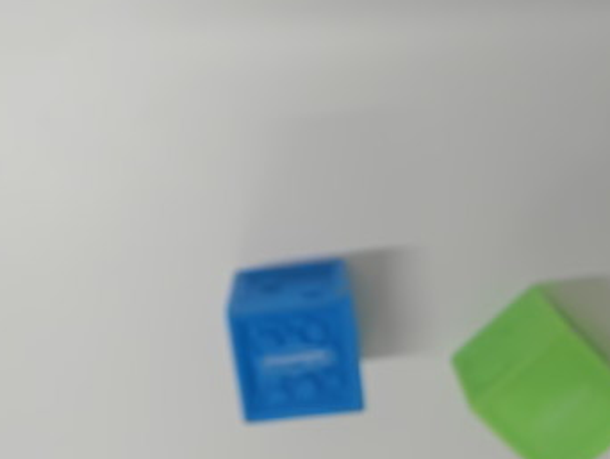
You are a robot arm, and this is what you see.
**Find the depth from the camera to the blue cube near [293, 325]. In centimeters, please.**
~37.9 centimeters.

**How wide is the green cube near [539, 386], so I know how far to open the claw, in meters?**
~0.072 meters.

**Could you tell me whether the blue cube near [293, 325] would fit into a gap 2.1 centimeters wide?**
Nope.

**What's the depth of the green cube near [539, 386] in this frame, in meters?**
~0.383 meters.

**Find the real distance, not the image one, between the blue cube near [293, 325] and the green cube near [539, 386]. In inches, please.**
~4.2 inches.

